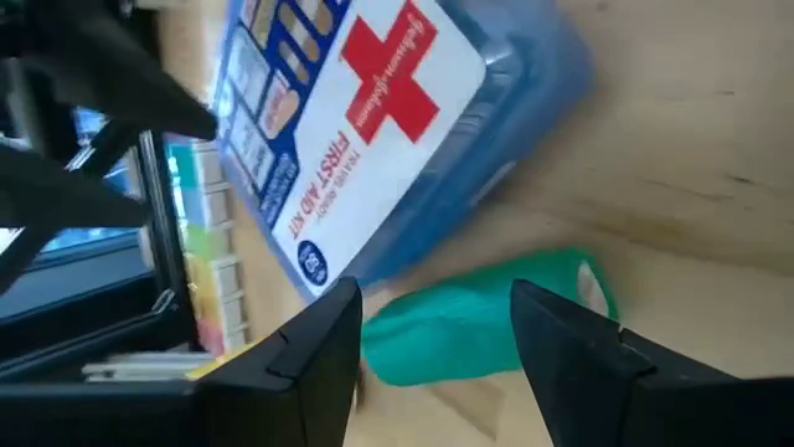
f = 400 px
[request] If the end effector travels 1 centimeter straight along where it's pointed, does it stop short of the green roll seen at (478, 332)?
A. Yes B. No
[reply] A
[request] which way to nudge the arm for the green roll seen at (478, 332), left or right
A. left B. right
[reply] B
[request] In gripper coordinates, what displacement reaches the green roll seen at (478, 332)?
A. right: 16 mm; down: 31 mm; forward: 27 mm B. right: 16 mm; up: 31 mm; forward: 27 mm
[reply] A
